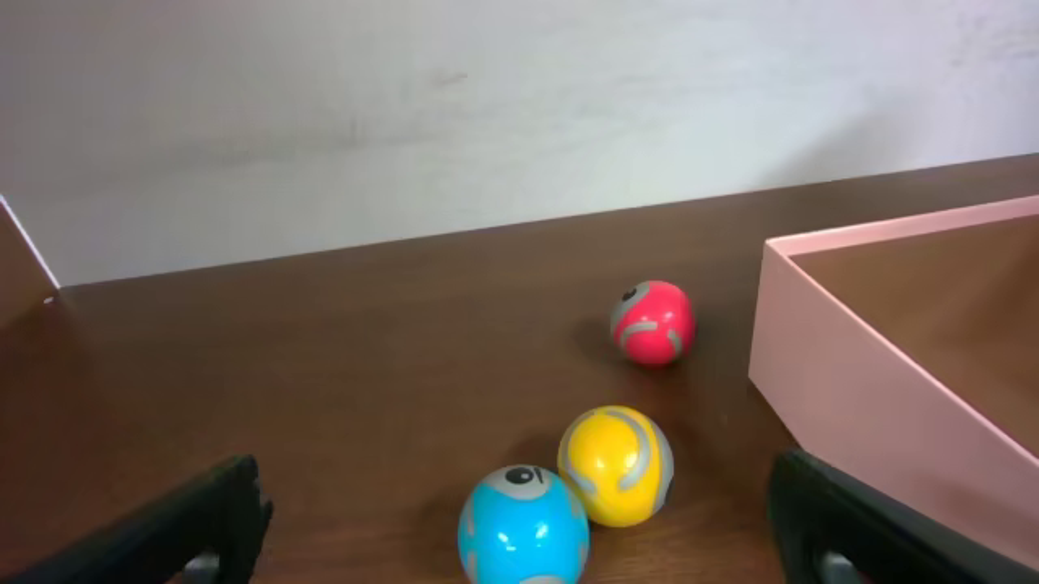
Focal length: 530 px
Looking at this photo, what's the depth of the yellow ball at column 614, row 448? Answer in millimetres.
250
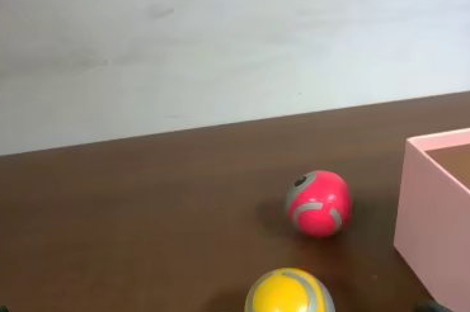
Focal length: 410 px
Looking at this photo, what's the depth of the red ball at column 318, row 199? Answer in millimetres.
349
